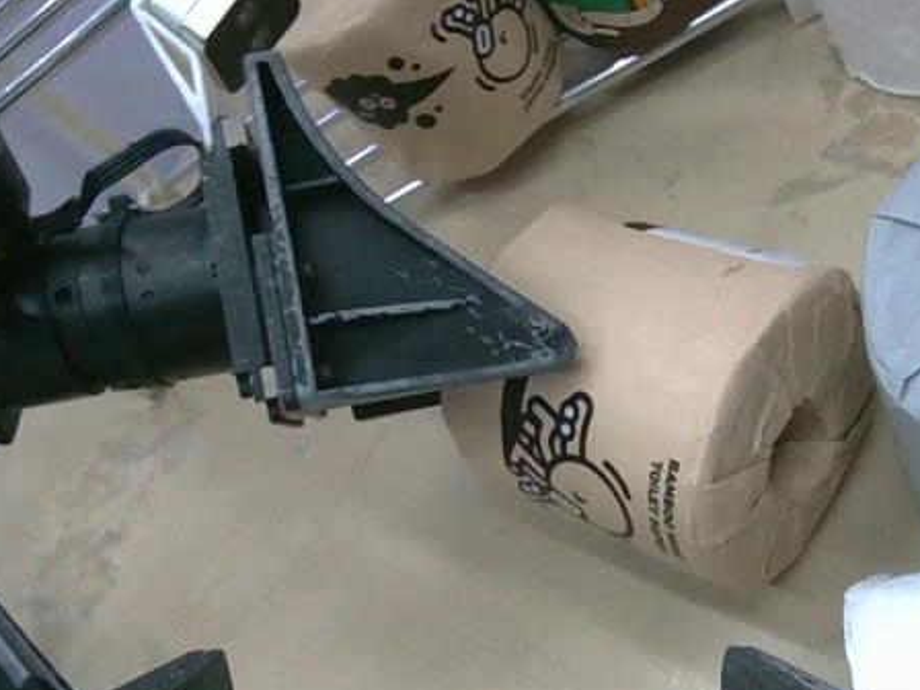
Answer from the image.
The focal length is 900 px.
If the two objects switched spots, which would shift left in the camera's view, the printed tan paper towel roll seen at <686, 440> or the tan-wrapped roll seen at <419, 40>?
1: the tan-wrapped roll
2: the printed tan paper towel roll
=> 2: the printed tan paper towel roll
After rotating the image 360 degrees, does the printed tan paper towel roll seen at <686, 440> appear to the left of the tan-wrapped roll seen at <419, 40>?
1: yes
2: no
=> 2: no
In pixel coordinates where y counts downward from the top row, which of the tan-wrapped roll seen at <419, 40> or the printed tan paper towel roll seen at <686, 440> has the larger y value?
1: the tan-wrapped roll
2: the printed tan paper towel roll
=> 2: the printed tan paper towel roll
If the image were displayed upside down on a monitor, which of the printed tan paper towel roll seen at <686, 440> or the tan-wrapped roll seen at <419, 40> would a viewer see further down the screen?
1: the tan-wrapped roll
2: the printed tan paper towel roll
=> 1: the tan-wrapped roll
